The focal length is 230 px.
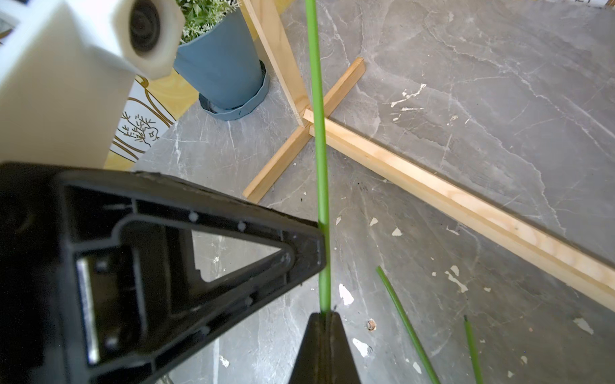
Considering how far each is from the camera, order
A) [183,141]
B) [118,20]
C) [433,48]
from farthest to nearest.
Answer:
[183,141]
[433,48]
[118,20]

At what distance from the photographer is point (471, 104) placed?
0.979ft

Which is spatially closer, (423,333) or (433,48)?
(423,333)

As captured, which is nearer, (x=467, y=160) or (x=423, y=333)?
(x=423, y=333)

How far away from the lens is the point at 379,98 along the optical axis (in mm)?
344

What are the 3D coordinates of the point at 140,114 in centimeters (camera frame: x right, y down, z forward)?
(-32.3, -14.1, 46.5)

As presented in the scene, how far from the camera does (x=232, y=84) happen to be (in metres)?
0.364

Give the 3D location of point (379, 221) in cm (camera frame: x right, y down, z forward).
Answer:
(8.7, 3.3, 26.8)

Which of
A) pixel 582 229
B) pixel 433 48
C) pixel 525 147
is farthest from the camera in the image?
pixel 433 48

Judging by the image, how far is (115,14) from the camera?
0.064 m

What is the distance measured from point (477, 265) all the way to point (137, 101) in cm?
59.1

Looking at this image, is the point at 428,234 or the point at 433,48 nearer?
the point at 428,234

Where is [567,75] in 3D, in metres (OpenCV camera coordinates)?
(0.339, -0.142, 0.279)

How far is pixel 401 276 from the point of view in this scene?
0.238m

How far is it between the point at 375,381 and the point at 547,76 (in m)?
0.407

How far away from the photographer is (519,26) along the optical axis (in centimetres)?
33.1

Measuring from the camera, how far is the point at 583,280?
6.82 inches

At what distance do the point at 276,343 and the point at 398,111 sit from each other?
319mm

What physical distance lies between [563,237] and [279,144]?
350 millimetres

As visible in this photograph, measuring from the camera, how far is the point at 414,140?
11.80 inches

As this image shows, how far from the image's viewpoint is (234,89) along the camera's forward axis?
0.371m

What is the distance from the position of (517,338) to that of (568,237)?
10.9cm

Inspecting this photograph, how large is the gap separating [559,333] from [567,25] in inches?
15.56
